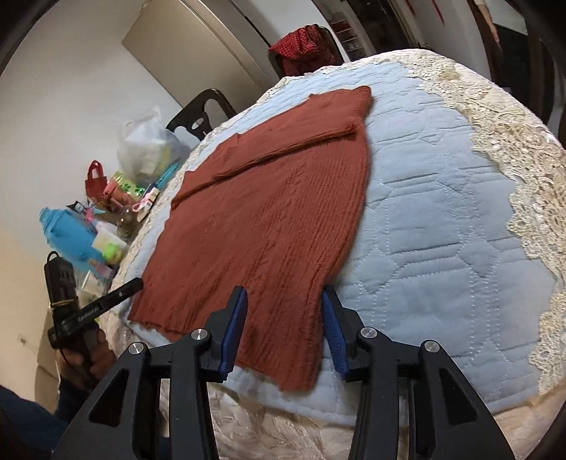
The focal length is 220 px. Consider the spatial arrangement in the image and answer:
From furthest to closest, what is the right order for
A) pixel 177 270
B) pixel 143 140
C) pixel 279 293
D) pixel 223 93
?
pixel 223 93, pixel 143 140, pixel 177 270, pixel 279 293

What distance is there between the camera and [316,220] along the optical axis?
154 mm

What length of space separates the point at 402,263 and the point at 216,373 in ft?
0.346

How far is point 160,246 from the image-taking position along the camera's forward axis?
0.302 m

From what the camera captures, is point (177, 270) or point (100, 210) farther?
point (100, 210)

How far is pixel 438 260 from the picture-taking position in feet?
0.311

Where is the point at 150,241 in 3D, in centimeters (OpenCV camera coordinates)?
(-26.3, 0.6, 38.3)

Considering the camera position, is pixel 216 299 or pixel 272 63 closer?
pixel 216 299

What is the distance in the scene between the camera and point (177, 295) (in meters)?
0.197

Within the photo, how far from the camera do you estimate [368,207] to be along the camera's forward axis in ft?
0.469

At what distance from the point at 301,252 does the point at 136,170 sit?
3.495ft

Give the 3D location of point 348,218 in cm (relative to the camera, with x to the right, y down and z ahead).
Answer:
(4.5, -1.3, 14.0)

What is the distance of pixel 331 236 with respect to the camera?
0.453 ft

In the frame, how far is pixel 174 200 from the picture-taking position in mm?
375

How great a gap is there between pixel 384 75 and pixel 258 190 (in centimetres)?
30.3

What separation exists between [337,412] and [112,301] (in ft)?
0.881

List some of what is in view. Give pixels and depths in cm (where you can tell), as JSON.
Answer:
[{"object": "plastic bag", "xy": [148, 149], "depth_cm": 81.0}, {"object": "cream lace cloth", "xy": [523, 159]}, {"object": "mat", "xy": [442, 230], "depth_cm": 10.2}]

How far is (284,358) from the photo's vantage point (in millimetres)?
107
